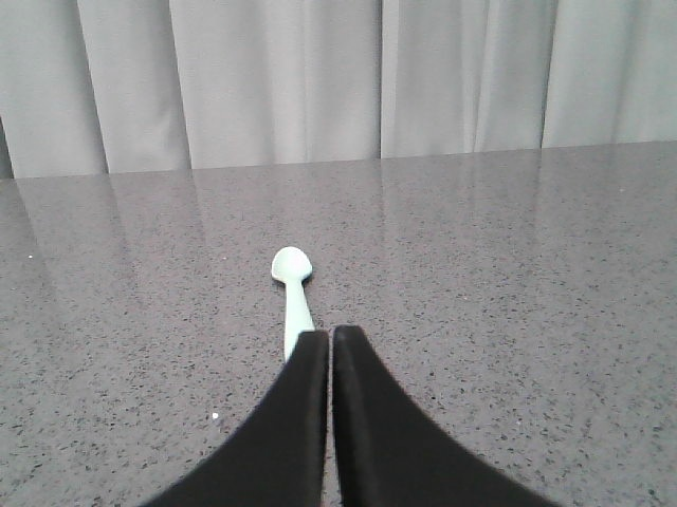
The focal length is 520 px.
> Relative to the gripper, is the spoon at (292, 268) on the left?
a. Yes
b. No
a. Yes
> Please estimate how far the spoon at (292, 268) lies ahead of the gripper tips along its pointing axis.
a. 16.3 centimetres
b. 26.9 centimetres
b. 26.9 centimetres
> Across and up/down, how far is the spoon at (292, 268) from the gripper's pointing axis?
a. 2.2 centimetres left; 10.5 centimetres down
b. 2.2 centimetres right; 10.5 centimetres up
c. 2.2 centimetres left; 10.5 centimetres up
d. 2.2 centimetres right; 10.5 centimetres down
a. 2.2 centimetres left; 10.5 centimetres down
